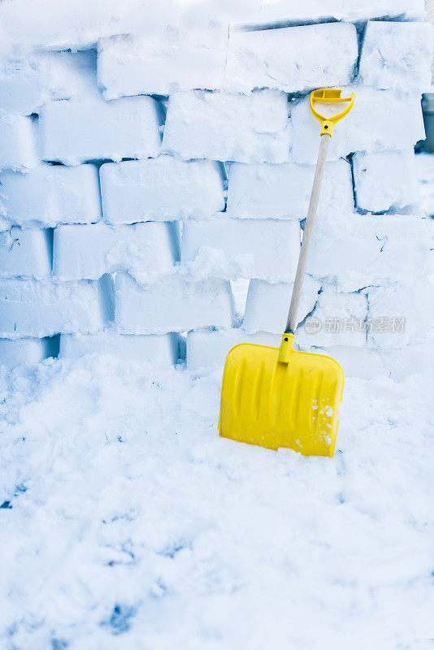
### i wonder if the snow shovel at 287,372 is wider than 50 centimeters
No.

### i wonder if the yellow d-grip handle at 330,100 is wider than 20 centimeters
No.

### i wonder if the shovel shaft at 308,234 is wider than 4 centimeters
No.

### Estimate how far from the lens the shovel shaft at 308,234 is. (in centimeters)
Looking through the camera, the shovel shaft at 308,234 is about 204.6 centimeters away.

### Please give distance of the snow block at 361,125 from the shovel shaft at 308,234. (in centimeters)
In the real scene, the snow block at 361,125 and the shovel shaft at 308,234 are separated by 48.3 centimeters, point to point.

